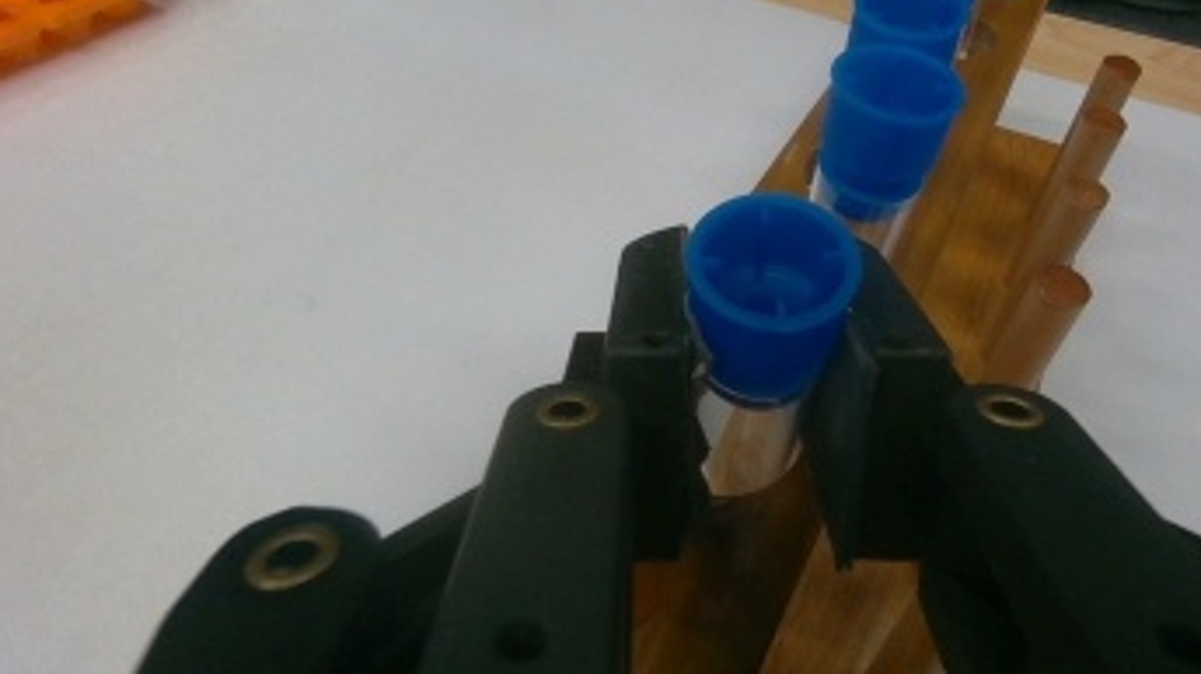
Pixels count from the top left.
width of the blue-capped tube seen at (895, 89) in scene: 1.2 centimetres
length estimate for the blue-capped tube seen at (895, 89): 1.9 centimetres
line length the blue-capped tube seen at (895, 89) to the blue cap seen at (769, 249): 2.2 centimetres
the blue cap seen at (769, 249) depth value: 8.7 centimetres
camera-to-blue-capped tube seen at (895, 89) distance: 8.0 centimetres
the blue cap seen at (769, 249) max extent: 2.4 centimetres
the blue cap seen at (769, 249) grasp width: 1.7 centimetres
